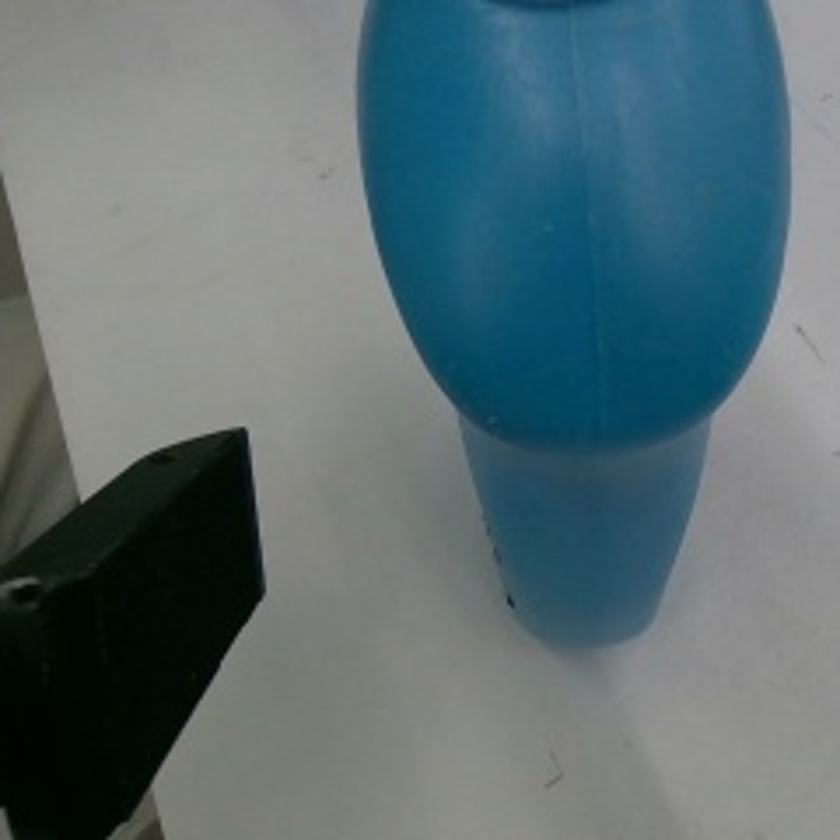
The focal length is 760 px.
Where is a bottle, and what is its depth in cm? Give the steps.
Pixel: (575, 264)
Opposite edges: (404, 323), (768, 323)
Size in pixels = 768 - 404 = 364 px
Actual size: about 4.2 cm
Distance from the camera = focal length * actual size / size in pixels = 760 * 4.2 / 364 = 8.8 cm
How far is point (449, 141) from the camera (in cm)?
8.0
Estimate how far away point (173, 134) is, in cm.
32.3
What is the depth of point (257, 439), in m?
0.25
